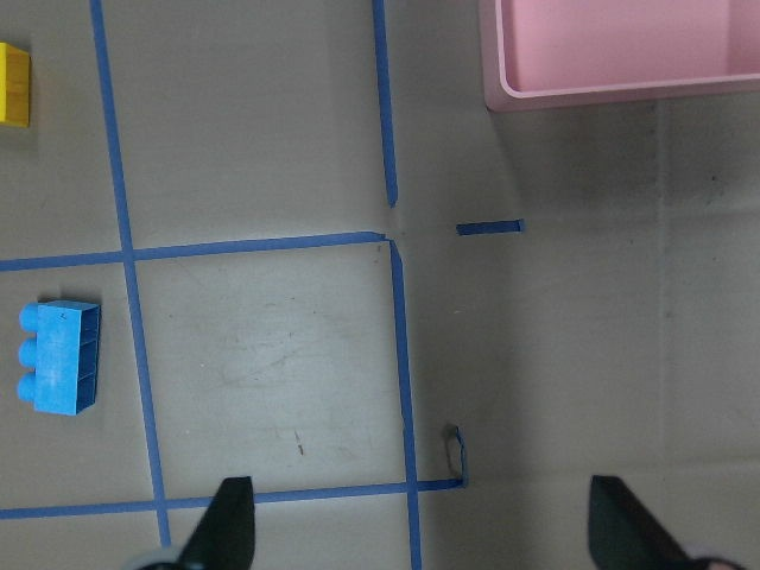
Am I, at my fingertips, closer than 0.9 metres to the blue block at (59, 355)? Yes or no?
Yes
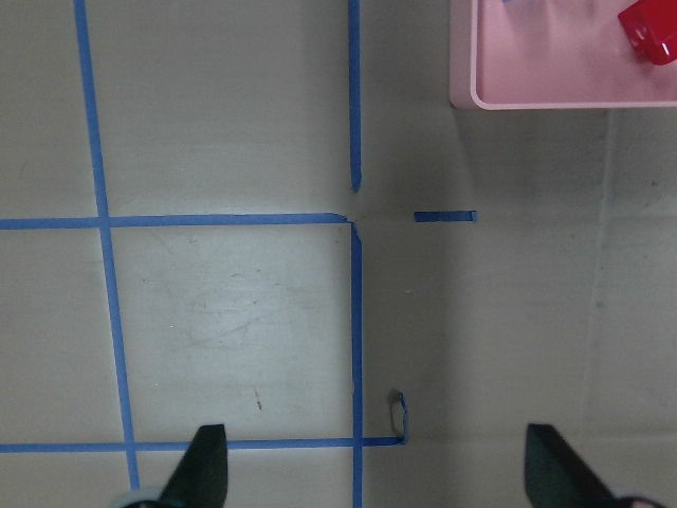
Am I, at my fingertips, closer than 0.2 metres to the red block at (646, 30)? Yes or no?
No
